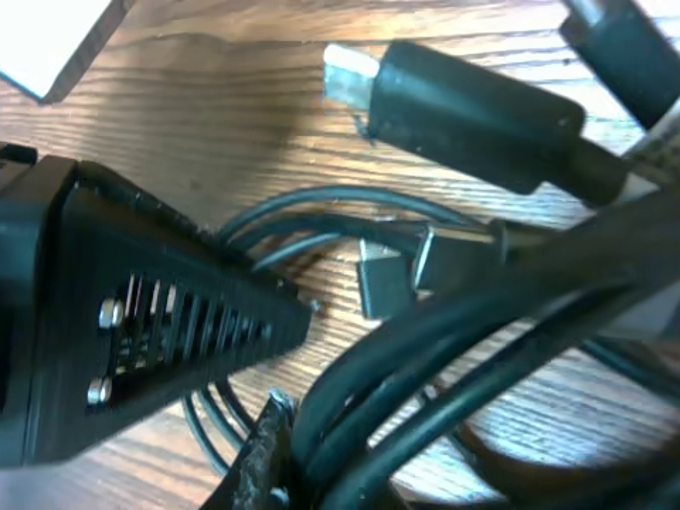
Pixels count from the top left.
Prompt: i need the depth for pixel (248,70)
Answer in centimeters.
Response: 17.1 cm.

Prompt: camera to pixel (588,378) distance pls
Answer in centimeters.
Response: 11.9 cm.

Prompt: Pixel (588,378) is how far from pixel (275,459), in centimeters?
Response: 8.9 cm.

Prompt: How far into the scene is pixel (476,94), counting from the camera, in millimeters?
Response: 76 mm.

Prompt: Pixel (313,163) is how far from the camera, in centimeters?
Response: 15.8 cm.

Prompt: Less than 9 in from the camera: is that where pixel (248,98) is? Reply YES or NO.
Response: YES.

